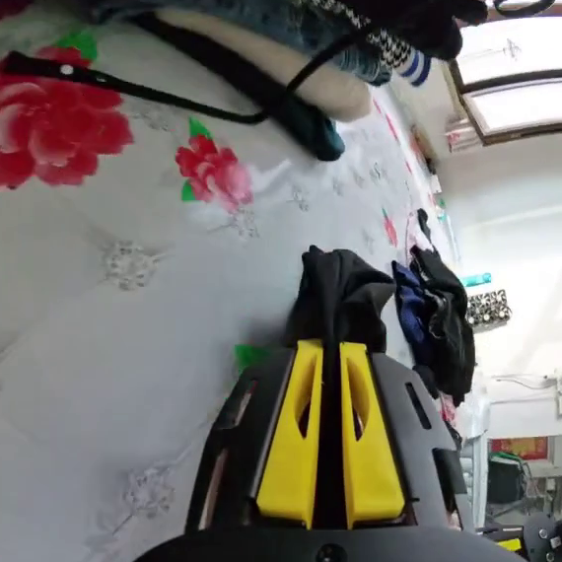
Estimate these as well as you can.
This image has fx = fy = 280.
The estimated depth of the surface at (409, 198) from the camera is 1.2 m.
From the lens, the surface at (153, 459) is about 0.2 m away.
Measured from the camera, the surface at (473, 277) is 1.9 m away.
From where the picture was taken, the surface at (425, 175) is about 1.9 m away.
